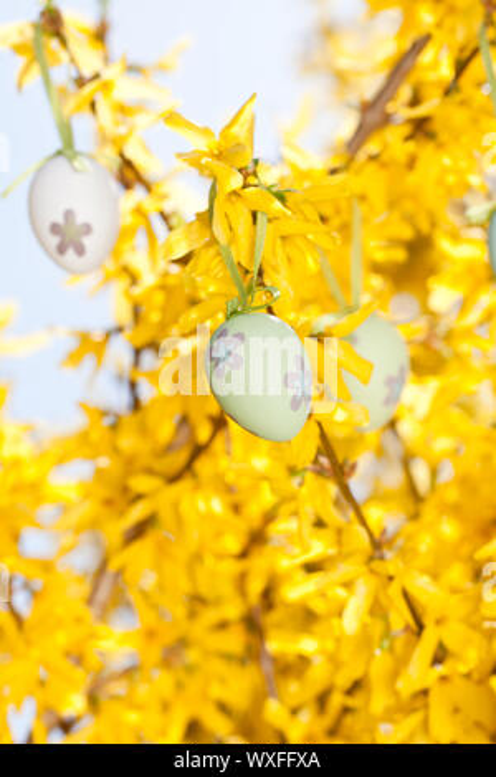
Looking through the camera, the point at <458, 381> is about 778 mm away.
The camera sees the brown branch at <346, 488> at a depth of 566 mm.
The brown branch at <346, 488> and the easter egg at <260, 376> are 99 mm apart.
The distance from the camera to the string hanging egg at <70, 195> is 611 mm.
